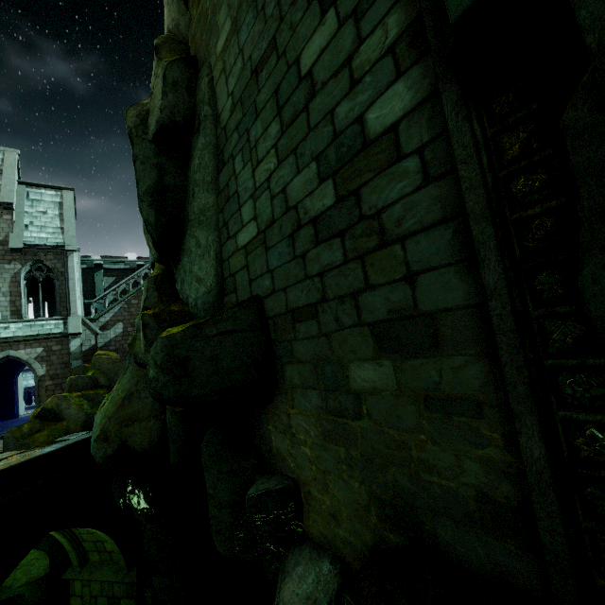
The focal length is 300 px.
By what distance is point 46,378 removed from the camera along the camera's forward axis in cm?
2067

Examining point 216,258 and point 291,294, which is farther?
point 216,258

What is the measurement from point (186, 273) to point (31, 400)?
49.4 meters

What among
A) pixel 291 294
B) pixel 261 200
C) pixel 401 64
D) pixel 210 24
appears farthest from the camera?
pixel 210 24

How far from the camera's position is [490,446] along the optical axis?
2826mm

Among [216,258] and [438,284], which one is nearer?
[438,284]

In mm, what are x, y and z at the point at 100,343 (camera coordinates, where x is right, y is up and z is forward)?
(-15960, -3252, 23922)

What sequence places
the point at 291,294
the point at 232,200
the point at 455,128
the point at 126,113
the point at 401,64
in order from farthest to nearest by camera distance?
the point at 126,113
the point at 232,200
the point at 291,294
the point at 401,64
the point at 455,128

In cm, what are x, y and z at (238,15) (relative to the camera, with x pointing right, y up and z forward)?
(-136, 611, 644)

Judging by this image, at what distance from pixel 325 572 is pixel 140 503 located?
29.9 feet

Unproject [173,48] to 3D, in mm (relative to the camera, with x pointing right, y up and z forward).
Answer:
(-3899, 7670, 9141)

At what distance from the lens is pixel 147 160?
9.16 m

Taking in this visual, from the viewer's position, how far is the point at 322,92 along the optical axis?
4430mm

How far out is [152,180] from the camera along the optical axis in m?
9.13

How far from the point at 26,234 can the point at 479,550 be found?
29.9m

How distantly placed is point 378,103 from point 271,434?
19.5 ft

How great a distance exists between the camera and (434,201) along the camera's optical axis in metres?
3.14

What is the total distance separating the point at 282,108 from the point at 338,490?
638 centimetres

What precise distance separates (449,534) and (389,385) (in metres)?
1.60

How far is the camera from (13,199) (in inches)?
845

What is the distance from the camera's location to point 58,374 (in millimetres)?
21047

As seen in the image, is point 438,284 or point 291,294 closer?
point 438,284

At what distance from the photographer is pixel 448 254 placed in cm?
305
